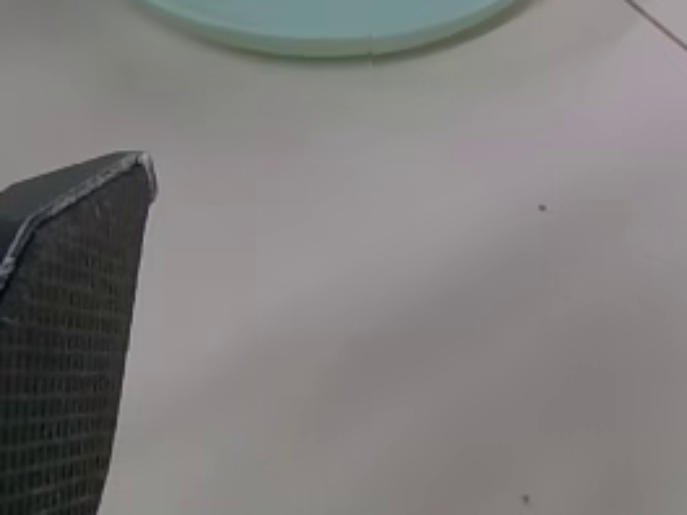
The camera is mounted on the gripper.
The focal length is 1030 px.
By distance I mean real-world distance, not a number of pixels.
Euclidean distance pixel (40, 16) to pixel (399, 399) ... 18.3 centimeters.
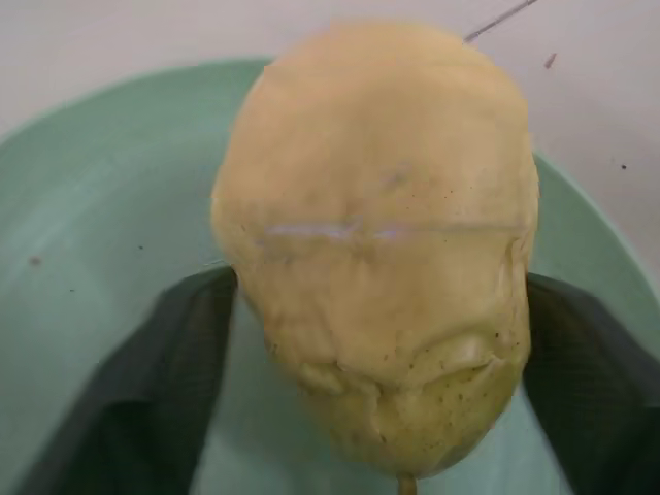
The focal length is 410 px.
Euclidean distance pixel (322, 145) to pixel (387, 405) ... 4.6 centimeters.
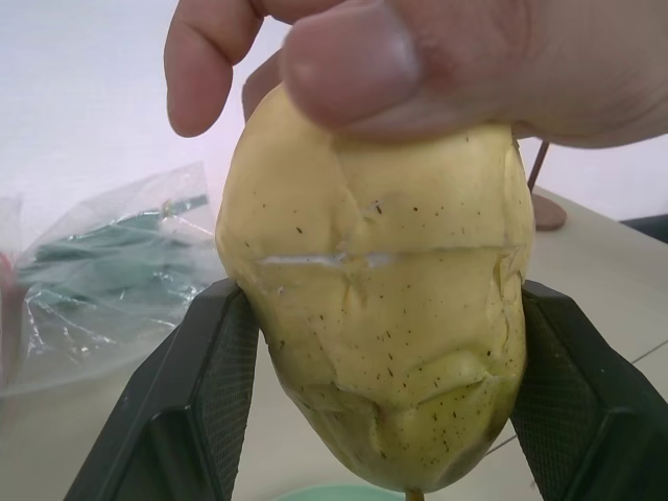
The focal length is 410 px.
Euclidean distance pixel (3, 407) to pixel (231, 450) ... 34.9 centimeters.
